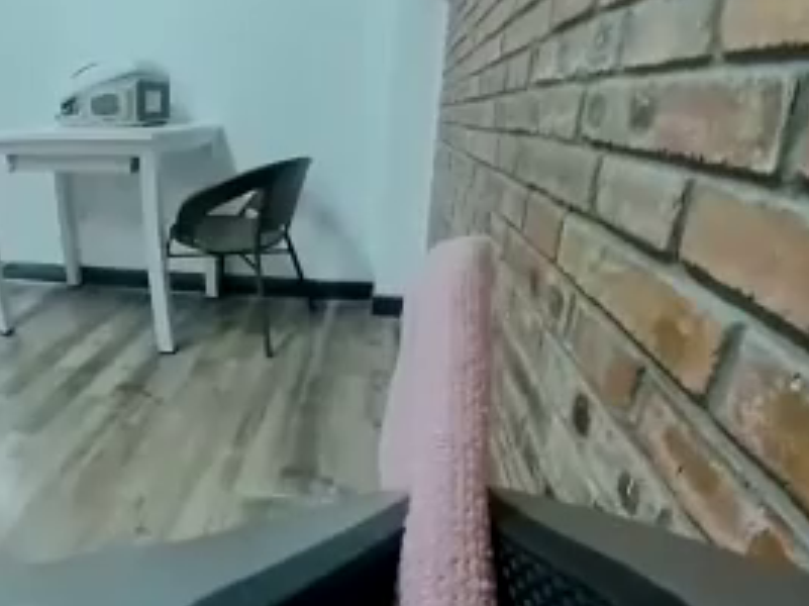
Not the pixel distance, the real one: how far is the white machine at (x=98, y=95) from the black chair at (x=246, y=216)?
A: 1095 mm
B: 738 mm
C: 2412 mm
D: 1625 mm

B

